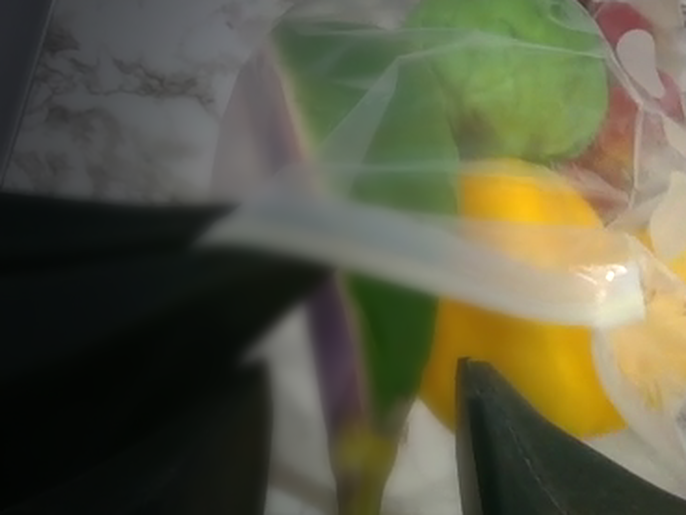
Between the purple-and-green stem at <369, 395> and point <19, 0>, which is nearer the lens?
purple-and-green stem at <369, 395>
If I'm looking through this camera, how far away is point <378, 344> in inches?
6.7
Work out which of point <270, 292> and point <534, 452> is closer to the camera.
point <534, 452>
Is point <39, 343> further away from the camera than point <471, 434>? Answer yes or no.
No.
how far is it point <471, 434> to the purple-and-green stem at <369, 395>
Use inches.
2.0
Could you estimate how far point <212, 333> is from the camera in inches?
5.1
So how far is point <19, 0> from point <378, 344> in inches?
21.7
